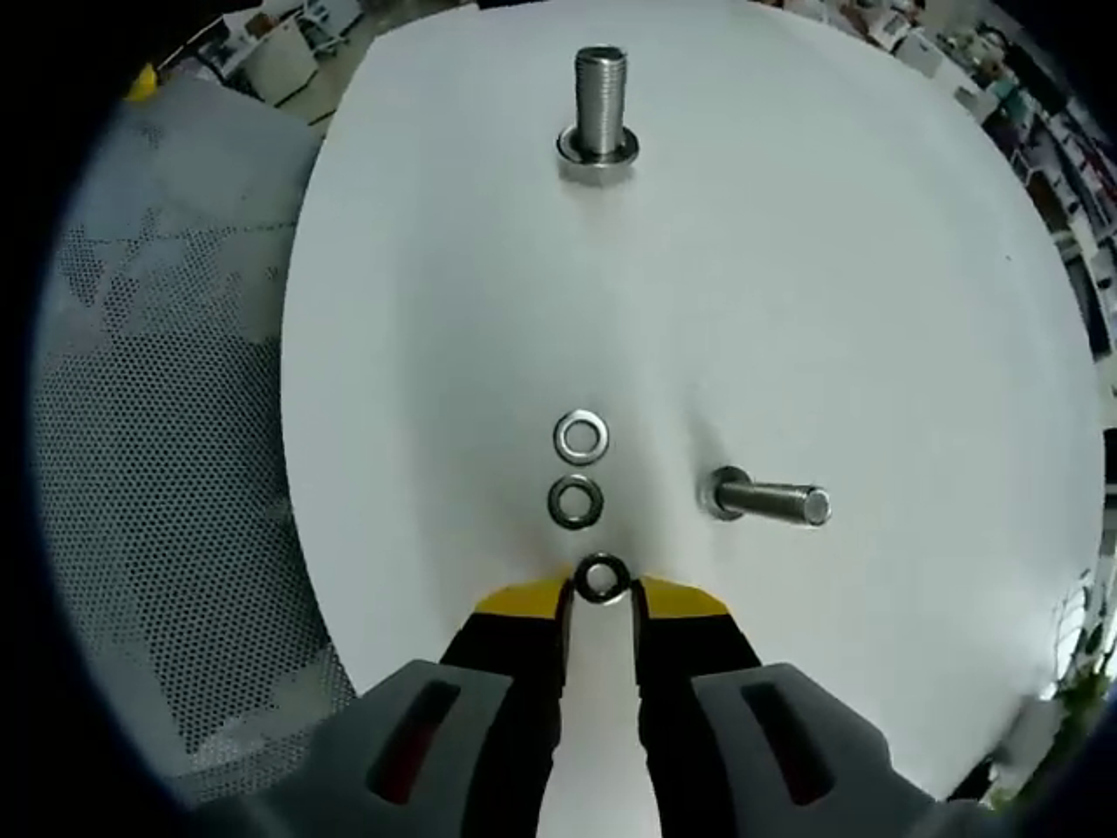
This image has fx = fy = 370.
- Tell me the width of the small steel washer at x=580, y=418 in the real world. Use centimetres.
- 1.9cm
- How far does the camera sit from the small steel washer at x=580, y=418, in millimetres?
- 133mm
